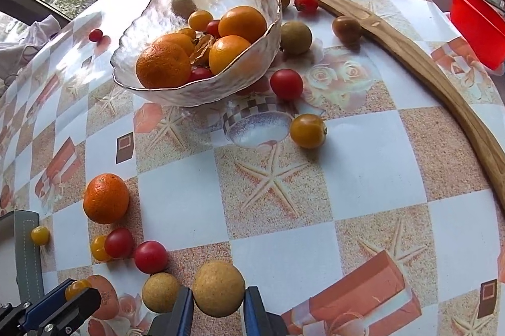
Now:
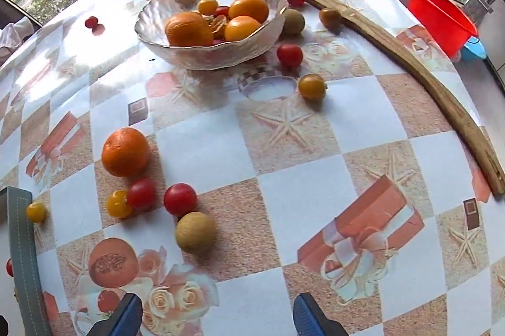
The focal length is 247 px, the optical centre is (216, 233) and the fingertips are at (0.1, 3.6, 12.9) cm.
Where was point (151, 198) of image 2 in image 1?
[129, 248]
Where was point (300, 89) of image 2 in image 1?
[292, 135]
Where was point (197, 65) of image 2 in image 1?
[177, 101]
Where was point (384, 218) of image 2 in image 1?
[371, 304]
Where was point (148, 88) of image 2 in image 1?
[136, 121]
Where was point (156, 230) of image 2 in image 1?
[134, 277]
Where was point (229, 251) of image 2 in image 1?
[195, 312]
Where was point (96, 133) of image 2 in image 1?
[90, 166]
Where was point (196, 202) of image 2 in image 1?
[167, 260]
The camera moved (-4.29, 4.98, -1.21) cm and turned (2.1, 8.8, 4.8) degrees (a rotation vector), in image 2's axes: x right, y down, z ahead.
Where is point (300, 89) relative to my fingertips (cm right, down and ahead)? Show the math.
Same point in image 1: (292, 135)
Lens distortion: too large to triangulate
Depth by eye ≈ 15.0 cm
Right of the camera ≈ 6.1 cm
Down from the camera ≈ -10.5 cm
From the fingertips = (right, down, depth) - fingertips = (6.1, -10.5, 15.0) - (0.1, 3.6, 12.9) = (6.0, -14.1, 2.1) cm
Between the fingers? no
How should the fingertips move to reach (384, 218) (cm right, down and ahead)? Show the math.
Same point in image 1: (371, 304)
Lens distortion: too large to triangulate
Depth by eye ≈ 14.4 cm
Right of the camera ≈ 11.7 cm
Down from the camera ≈ -1.1 cm
From the fingertips = (right, down, depth) - fingertips = (11.7, -1.1, 14.4) - (0.1, 3.6, 12.9) = (11.6, -4.7, 1.5) cm
Between the fingers? no
